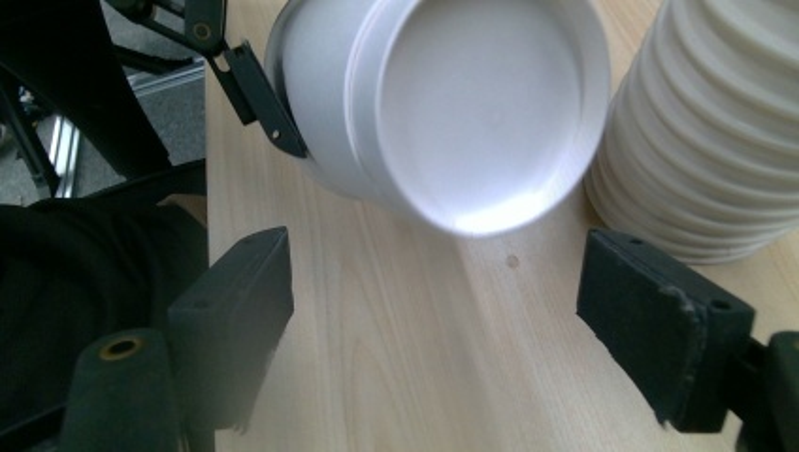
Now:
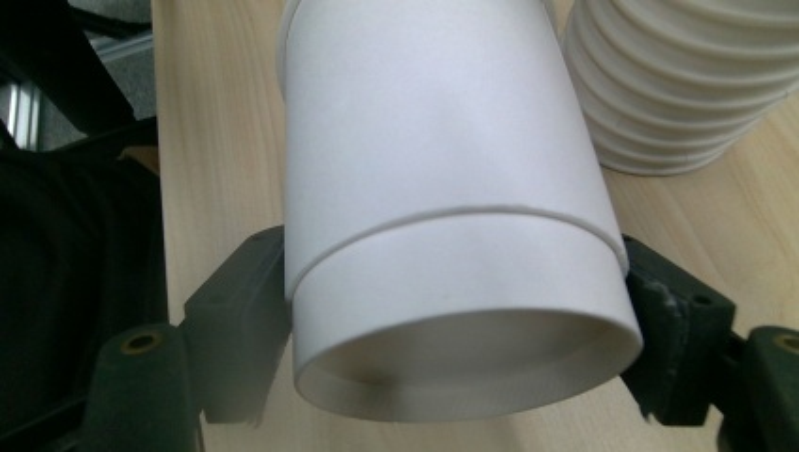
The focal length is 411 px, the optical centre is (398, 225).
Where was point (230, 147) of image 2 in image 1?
[274, 216]
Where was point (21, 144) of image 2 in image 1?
[60, 171]
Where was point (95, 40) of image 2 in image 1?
[133, 76]
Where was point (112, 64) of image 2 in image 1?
[148, 99]
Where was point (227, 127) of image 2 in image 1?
[271, 195]
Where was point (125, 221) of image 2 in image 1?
[166, 277]
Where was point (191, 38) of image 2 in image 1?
hidden
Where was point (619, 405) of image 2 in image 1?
out of view
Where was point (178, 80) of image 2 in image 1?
[225, 146]
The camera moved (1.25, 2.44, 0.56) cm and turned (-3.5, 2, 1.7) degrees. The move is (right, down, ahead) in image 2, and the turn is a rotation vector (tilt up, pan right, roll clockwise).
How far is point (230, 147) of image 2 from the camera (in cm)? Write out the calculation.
Match in image 1: (274, 216)
Lens distortion: small
Corrected for the turn = (274, 216) rotated by (3.5, -2, -1.7) degrees = (257, 195)
Shift in y = 195 − 147 = 48 px
Pixels from centre = 195 − 225 = -30 px
Depth = (focal length × move down − pixels from centre × move ahead) ÷ shift = (411 × 2.44 − (-30) × 0.56) ÷ 48 = (1002.84 − (-16.8)) ÷ 48 = 1019.64 ÷ 48 = 21.2 cm
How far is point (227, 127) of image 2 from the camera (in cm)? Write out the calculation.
Match in image 1: (271, 195)
Lens distortion: small
Corrected for the turn = (271, 195) rotated by (3.5, -2, -1.7) degrees = (253, 173)
Shift in y = 173 − 127 = 46 px
Pixels from centre = 173 − 225 = -52 px
Depth = (focal length × move down − pixels from centre × move ahead) ÷ shift = (411 × 2.44 − (-52) × 0.56) ÷ 46 = (1002.84 − (-29.12)) ÷ 46 = 1031.96 ÷ 46 = 22.4 cm
